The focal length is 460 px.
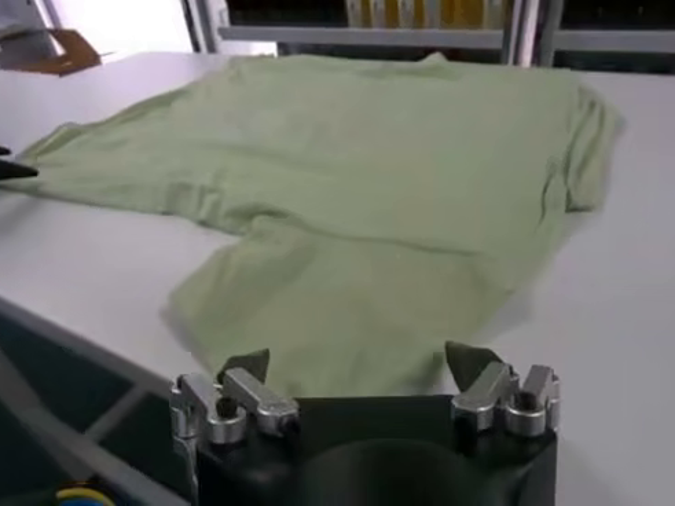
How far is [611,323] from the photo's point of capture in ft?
0.82

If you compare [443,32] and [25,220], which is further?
[443,32]

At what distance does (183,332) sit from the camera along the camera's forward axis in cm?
27.6

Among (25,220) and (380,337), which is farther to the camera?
(25,220)

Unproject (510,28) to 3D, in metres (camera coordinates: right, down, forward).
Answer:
(0.369, -0.478, 0.959)

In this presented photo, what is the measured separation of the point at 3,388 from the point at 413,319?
84.8 cm

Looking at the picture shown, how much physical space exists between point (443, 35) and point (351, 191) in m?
0.90

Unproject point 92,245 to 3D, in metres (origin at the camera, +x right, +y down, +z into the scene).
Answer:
(-0.194, -0.006, 0.365)

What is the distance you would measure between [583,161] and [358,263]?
0.775 feet

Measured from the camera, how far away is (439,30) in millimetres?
1109

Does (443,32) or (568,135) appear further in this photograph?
(443,32)

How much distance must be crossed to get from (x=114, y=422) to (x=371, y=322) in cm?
96.3

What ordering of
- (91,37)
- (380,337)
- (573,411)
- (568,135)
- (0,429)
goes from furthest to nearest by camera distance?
(91,37), (0,429), (568,135), (380,337), (573,411)

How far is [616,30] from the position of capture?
934 millimetres

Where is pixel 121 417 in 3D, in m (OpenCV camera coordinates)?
(-0.478, 0.364, 1.015)

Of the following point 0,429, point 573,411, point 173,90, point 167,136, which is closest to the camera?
point 573,411

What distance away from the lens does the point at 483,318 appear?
26.0cm

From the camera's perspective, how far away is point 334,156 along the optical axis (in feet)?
1.47

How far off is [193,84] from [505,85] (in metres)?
0.45

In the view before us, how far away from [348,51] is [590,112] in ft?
3.66

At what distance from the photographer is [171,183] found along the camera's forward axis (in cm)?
42.6

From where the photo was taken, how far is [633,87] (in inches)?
20.18

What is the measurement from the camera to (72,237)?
0.38 m
